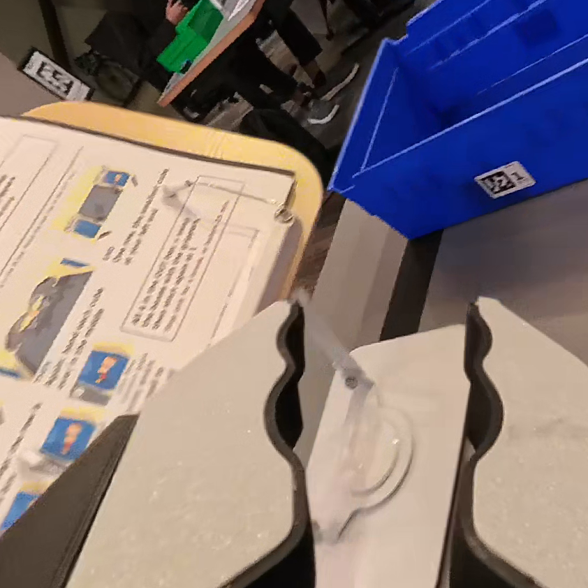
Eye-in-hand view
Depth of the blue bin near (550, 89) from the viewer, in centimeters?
36.0 cm from the camera.

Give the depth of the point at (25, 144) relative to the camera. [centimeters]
It's about 44.5 cm away.

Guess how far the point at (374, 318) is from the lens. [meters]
0.546 m or so.

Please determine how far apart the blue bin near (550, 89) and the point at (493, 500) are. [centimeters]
roughly 36.0 cm

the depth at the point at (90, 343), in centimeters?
Approximately 35.4 cm.

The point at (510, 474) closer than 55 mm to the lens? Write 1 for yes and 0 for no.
0

